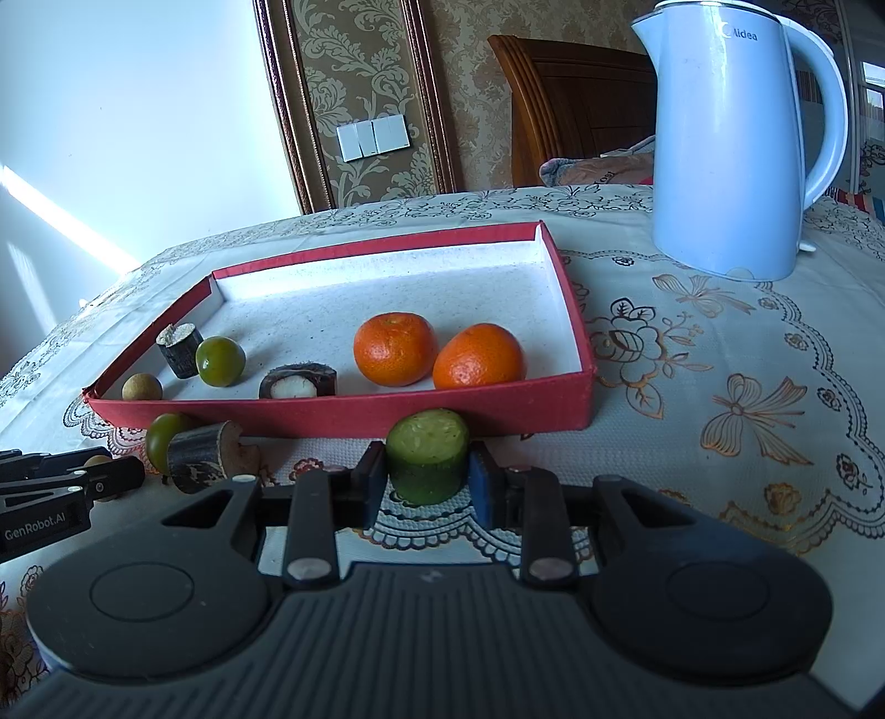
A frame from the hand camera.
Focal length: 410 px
After mirroring the image top-to-bottom, which would appear higher, the orange @ column 480, row 355 or the pale blue electric kettle?
Answer:
the orange
Poking the green fruit @ column 219, row 355 so it drifts away from the pale blue electric kettle: right or left side, as the camera sees it?
Answer:
right
In a mirrored copy of this image, which would be further right, the pale blue electric kettle or the orange @ column 480, row 355?
Answer:
the orange
If this photo were placed immediately to the left of another photo, would the green fruit @ column 219, row 355 be closer to the join than to this photo's outer edge?
Answer:
no
